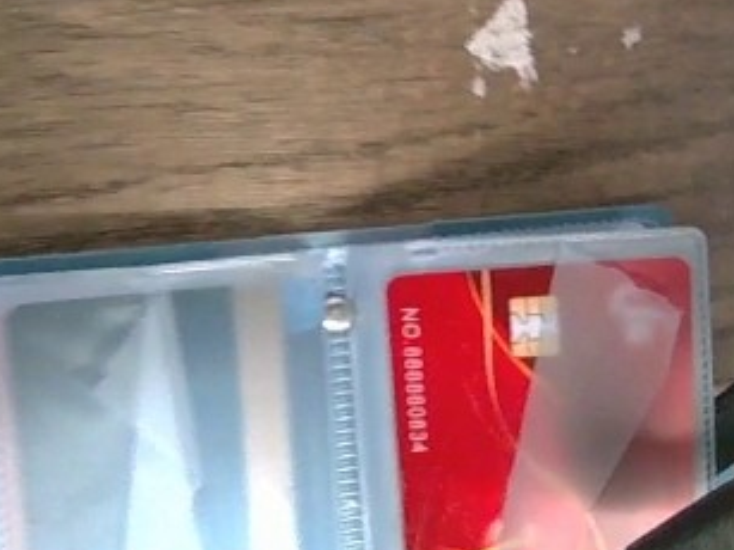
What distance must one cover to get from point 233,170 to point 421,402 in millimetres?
54

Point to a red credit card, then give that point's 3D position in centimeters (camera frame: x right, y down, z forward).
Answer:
(510, 462), at (2.6, 3.4, 16.9)

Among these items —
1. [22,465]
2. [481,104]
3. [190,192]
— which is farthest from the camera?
[481,104]

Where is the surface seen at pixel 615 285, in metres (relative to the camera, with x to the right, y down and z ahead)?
(0.043, 0.002, 0.163)

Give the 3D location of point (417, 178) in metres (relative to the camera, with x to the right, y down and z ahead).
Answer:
(0.010, -0.019, 0.185)

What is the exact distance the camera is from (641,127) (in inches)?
8.06

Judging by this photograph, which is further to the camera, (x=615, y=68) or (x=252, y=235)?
(x=615, y=68)

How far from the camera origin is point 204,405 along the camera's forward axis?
157mm

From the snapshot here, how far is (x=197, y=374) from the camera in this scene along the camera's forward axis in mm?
157

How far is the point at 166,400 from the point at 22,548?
32mm

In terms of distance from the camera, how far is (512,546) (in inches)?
6.76

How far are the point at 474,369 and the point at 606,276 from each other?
0.028 meters

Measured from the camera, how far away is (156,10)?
16.5 cm

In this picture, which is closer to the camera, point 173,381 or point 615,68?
point 173,381

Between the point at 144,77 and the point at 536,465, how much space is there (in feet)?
0.321

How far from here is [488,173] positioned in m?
0.191

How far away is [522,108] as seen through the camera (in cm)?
19.3

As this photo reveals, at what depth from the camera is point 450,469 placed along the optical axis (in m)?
0.169
